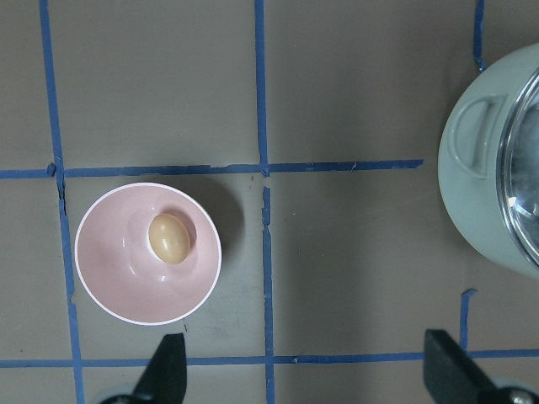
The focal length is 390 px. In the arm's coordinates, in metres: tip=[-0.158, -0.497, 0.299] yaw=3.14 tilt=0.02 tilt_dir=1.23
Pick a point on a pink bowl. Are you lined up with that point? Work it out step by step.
Pink bowl: pixel (145, 290)
Going straight down, the gripper lands at: (284, 220)
Gap right in the image ≈ -0.161 m
Gap up in the image ≈ -0.076 m
Image right, in the arm's axes = (cos(yaw), sin(yaw)) = (cos(3.14), sin(3.14)) = (-1.000, 0.002)
Image up, in the arm's axes = (-sin(yaw), cos(yaw)) = (-0.002, -1.000)
Move = gap right × image right + gap up × image up = -0.161 × (-1.000, 0.002) + (-0.076) × (-0.002, -1.000) = (0.161, 0.076) m
Goal = tip + move = (-0.158, -0.497) + (0.161, 0.076) = (0.003, -0.421) m
Length of the move = √(0.161² + 0.076²) = 0.178 m
Lined up (within 0.02 m)? 0.178 ≥ 0.02, so no
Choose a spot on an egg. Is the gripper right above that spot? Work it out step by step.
Egg: pixel (167, 231)
Going straight down, the gripper lands at: (284, 220)
Gap right in the image ≈ -0.129 m
Gap up in the image ≈ -0.005 m
Image right, in the arm's axes = (cos(yaw), sin(yaw)) = (cos(3.14), sin(3.14)) = (-1.000, 0.002)
Image up, in the arm's axes = (-sin(yaw), cos(yaw)) = (-0.002, -1.000)
Move = gap right × image right + gap up × image up = -0.129 × (-1.000, 0.002) + (-0.005) × (-0.002, -1.000) = (0.129, 0.005) m
Goal = tip + move = (-0.158, -0.497) + (0.129, 0.005) = (-0.029, -0.492) m
Length of the move = √(0.129² + 0.005²) = 0.129 m
Lined up (within 0.02 m)? 0.129 ≥ 0.02, so no
